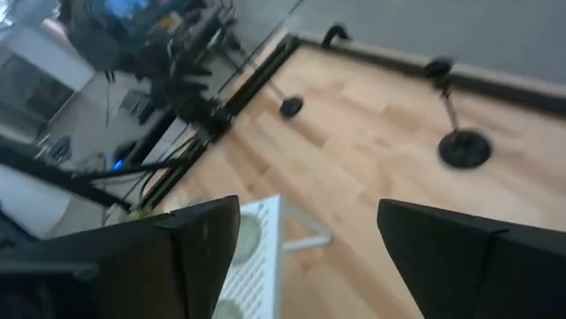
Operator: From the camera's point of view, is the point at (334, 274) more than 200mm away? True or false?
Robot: true
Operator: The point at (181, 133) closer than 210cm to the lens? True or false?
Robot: true
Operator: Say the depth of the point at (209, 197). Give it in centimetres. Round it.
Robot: It's about 75cm away.
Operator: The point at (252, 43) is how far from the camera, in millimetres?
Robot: The point at (252, 43) sits about 3413mm away.
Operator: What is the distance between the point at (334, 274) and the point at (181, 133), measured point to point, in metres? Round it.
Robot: Roughly 0.83m.
